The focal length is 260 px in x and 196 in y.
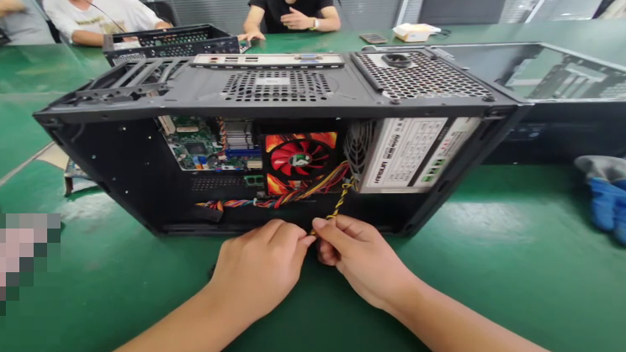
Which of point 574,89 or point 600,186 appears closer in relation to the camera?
point 600,186

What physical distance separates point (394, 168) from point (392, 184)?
0.102 ft

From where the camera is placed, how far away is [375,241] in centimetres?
31.3

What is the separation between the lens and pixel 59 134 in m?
0.18

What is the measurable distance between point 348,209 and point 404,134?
0.850 ft

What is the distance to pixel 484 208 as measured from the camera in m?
0.46

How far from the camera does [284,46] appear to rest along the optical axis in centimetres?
115.4

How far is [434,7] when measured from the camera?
1.49 meters

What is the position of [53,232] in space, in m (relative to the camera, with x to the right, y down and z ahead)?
(-0.374, 0.110, 0.346)

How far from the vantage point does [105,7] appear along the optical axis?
1.04 metres

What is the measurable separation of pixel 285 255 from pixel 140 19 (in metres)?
1.75

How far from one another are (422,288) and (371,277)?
0.04 meters

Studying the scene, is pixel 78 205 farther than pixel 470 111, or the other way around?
pixel 78 205

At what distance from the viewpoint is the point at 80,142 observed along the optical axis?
0.21 m

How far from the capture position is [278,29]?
134.3 centimetres

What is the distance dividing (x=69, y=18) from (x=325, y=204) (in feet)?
5.97

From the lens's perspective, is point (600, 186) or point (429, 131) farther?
point (600, 186)

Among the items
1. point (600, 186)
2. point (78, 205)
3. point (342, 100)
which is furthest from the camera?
point (600, 186)

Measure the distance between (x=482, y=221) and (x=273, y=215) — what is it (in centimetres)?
29.9

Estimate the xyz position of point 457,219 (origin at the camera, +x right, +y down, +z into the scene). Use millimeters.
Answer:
(200, 78, 433)

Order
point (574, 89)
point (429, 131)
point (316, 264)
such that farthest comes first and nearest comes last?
point (574, 89) > point (316, 264) > point (429, 131)

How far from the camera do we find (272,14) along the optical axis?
4.169 ft

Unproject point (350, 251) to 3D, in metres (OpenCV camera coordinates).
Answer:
(0.034, 0.098, 0.295)
